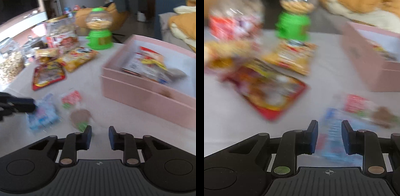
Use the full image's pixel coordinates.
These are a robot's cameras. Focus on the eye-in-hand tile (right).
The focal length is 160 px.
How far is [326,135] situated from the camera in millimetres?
198

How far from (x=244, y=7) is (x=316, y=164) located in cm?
29.7

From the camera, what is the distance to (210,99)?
215mm

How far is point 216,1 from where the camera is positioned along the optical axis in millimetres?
252

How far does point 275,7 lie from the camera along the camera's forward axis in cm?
254.3

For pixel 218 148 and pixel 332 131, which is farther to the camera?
pixel 332 131

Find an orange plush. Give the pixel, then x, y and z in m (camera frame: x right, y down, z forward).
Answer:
(367, 2), at (0.397, -0.611, 0.825)

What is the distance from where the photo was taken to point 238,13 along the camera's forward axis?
261mm

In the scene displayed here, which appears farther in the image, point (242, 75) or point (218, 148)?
point (242, 75)

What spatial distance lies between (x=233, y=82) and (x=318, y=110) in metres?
0.132

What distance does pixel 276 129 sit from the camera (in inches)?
7.74

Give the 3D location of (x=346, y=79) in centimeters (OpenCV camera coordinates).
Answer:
(8.4, -3.5, 29.4)

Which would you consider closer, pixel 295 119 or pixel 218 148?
pixel 218 148

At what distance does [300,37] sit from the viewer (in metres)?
0.381

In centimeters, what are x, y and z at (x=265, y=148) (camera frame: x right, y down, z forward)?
(-2.1, 2.8, 8.5)

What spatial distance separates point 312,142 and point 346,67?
262mm

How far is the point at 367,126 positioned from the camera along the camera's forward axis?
0.215 meters

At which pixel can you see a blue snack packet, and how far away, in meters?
(332, 136), 0.197 meters

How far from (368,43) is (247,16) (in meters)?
0.244
